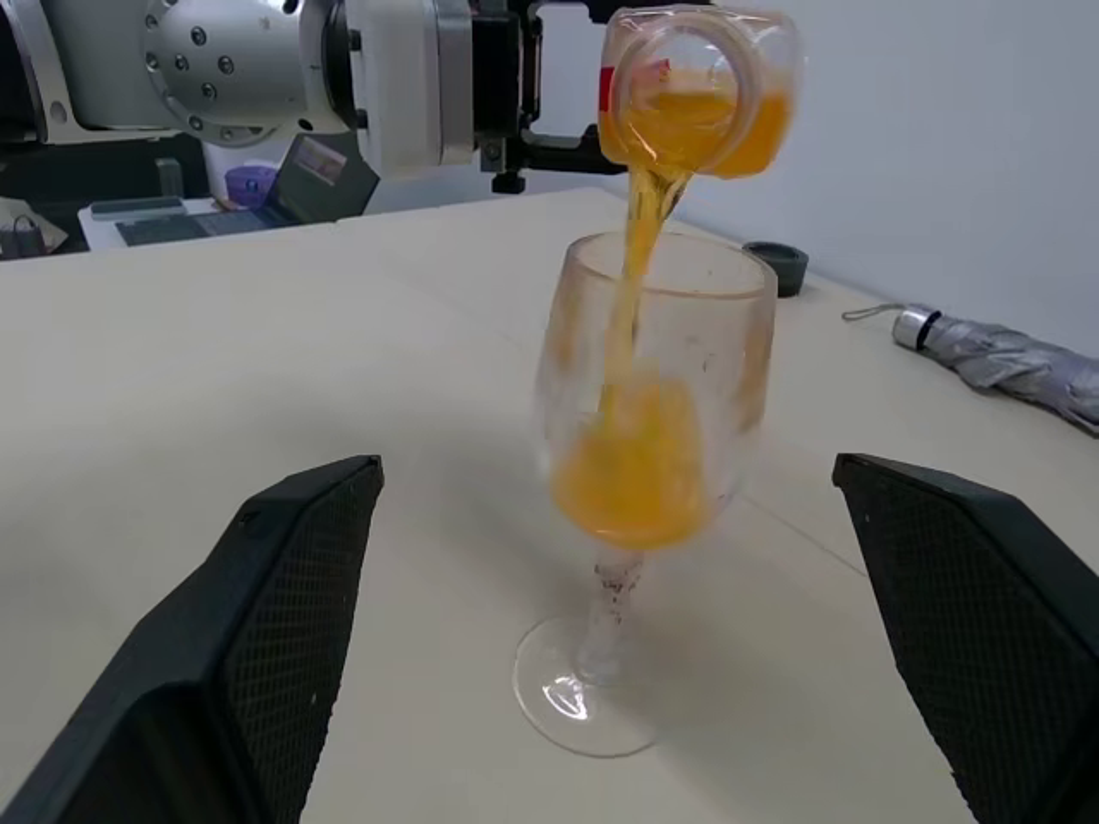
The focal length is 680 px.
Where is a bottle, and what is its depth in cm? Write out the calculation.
Pixel: (699, 81)
Edges: (599, 79), (796, 101)
Size in pixels = sqrt((796 - 599)^2 + (101 - 79)^2) = 198 px
Actual size: about 5.9 cm
Distance from the camera = focal length * actual size / size in pixels = 680 * 5.9 / 198 = 20.3 cm
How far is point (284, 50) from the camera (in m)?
0.24
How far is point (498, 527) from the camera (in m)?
0.35
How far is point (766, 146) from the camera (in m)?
0.20
